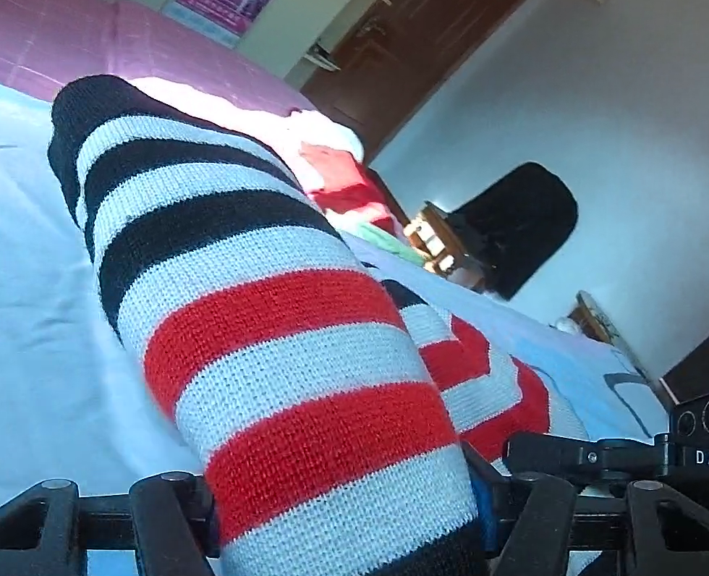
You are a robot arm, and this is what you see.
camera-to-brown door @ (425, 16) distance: 3.24 m
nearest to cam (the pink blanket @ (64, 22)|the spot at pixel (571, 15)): the pink blanket @ (64, 22)
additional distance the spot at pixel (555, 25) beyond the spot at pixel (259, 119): 1.61 m
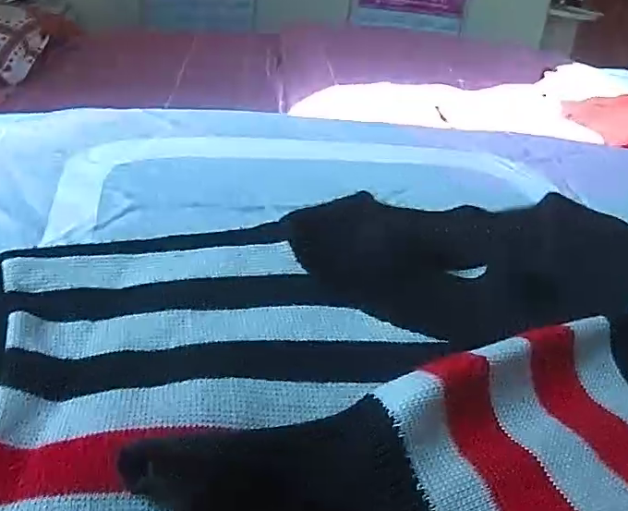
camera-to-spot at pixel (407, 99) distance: 1.25 m
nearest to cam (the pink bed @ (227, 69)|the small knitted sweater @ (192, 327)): the small knitted sweater
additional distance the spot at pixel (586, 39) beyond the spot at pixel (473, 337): 2.85 m
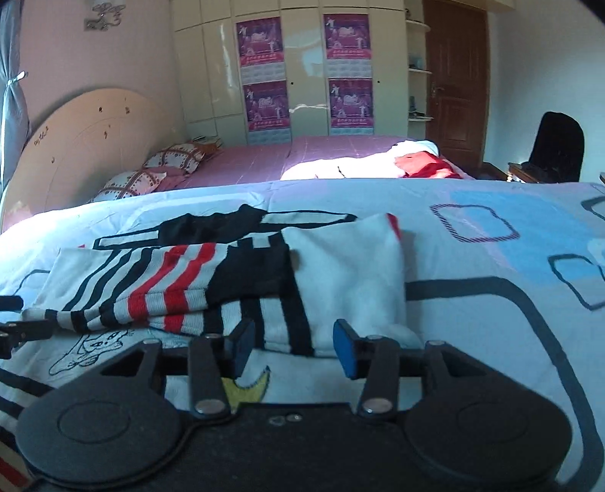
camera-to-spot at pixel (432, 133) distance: 2.87 m
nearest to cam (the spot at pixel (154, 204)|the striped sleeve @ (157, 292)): the striped sleeve @ (157, 292)
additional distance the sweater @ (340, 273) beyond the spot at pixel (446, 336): 0.05 m
